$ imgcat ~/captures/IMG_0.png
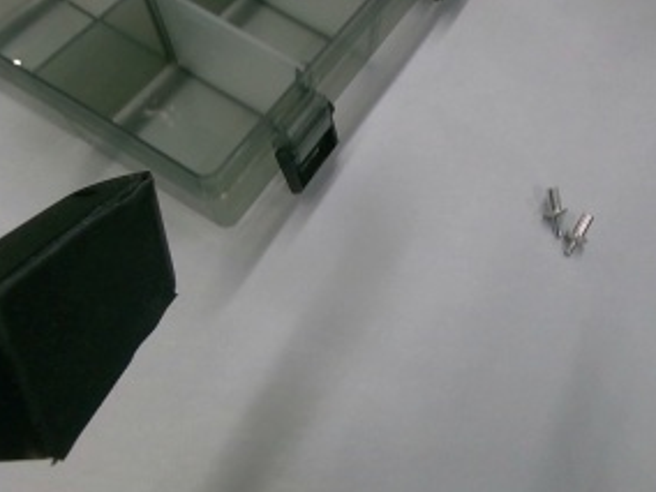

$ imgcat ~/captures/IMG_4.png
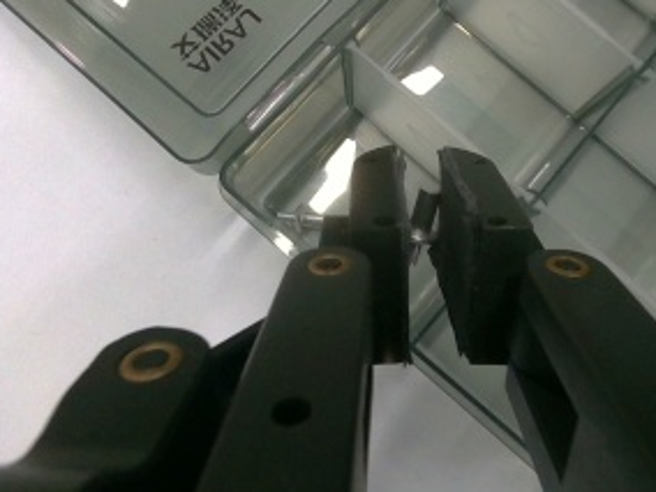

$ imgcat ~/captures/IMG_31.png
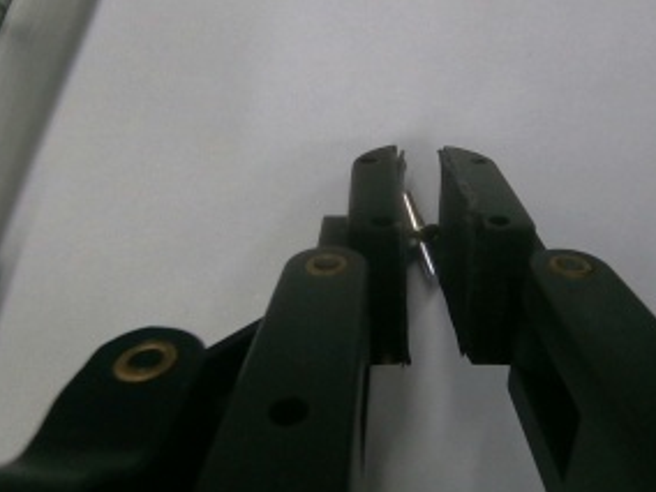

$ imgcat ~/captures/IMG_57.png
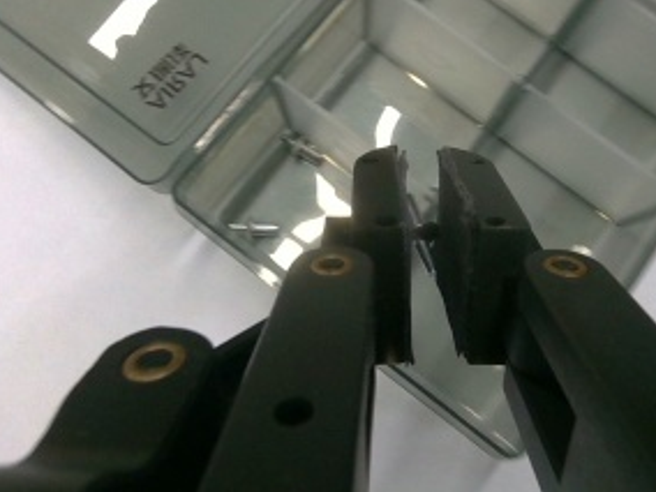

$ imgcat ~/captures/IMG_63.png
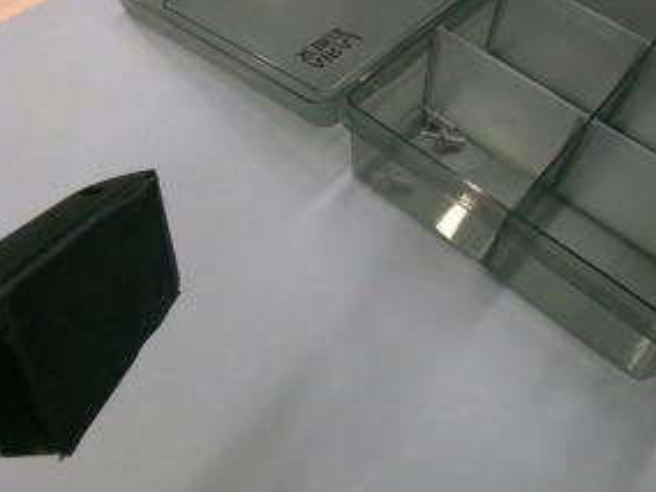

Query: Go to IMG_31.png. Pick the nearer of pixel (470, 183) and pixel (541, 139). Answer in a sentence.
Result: When pixel (470, 183) and pixel (541, 139) are compared by distance to the camera, the closer is pixel (470, 183).
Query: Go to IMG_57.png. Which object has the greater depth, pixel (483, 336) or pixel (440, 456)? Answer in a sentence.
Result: Ranking pixel (483, 336) and pixel (440, 456) by depth, the farther comes out as pixel (440, 456).
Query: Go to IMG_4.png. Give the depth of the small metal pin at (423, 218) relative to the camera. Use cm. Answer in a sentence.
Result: Looking through the camera, the small metal pin at (423, 218) is about 10.6 cm away.
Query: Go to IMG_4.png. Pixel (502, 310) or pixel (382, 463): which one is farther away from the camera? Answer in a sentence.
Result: Of pixel (502, 310) and pixel (382, 463), the one sitting further away is pixel (382, 463).
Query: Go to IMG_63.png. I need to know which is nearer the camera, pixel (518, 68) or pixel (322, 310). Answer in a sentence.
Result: Looking at pixel (518, 68) and pixel (322, 310), what sits nearer the lens is pixel (322, 310).
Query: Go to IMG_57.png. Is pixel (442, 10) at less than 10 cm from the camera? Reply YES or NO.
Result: NO
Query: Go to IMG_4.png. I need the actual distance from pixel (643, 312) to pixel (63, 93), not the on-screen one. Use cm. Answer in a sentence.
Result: A straight line from pixel (643, 312) to pixel (63, 93) would be 18.2 cm long.
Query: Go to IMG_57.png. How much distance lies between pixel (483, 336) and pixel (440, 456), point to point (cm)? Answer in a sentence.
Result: A string stretched from pixel (483, 336) to pixel (440, 456) would measure 11.0 cm.
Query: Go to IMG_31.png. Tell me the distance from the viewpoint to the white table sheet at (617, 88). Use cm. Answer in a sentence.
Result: The picture puts the white table sheet at (617, 88) at a depth of 10.8 cm.
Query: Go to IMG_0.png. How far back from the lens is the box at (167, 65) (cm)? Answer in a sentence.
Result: The box at (167, 65) sits 20.6 cm from the camera.
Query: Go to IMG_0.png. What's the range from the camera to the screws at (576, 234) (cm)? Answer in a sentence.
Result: The screws at (576, 234) sit 18.5 cm from the camera.
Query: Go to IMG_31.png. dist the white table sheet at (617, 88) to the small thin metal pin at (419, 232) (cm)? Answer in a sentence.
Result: The small thin metal pin at (419, 232) lies at a distance from the white table sheet at (617, 88) of about 6.0 cm.
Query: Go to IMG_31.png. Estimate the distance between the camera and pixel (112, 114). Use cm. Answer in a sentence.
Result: Relative to the camera, pixel (112, 114) sits at a depth of 11.4 cm.
